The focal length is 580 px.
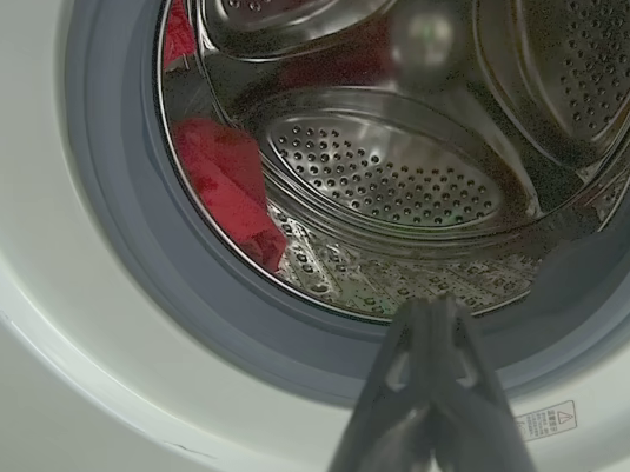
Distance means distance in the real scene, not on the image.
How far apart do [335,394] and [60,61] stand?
247 millimetres

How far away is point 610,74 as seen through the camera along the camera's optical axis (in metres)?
0.593

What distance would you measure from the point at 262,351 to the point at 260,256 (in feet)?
0.449

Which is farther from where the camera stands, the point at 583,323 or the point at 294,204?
the point at 294,204

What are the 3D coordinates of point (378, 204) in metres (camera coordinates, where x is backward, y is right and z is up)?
(-0.747, 0.080, 0.040)

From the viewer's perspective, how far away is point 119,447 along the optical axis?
43.5cm

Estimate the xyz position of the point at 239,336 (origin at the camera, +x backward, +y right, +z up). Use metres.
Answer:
(-0.390, -0.048, -0.065)

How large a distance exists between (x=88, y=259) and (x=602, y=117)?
534 millimetres

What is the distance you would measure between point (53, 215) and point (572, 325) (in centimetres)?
31.6

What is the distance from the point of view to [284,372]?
0.395m

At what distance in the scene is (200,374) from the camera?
0.415 meters

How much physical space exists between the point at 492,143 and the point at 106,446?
0.503 m

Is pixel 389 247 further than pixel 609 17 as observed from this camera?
Yes

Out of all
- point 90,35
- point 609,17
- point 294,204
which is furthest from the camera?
point 294,204

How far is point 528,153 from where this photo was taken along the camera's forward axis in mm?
673

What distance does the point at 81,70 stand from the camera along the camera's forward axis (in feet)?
1.071

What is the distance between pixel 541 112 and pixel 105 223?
1.585ft

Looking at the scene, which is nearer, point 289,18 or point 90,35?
point 90,35

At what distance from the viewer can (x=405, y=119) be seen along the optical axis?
2.272ft

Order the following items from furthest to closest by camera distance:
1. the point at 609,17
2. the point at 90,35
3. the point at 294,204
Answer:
1. the point at 294,204
2. the point at 609,17
3. the point at 90,35

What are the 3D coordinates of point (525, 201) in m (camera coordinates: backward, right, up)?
(-0.708, 0.264, 0.045)

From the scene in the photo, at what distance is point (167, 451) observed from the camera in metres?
0.425

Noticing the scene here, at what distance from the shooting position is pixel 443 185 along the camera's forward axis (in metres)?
0.725
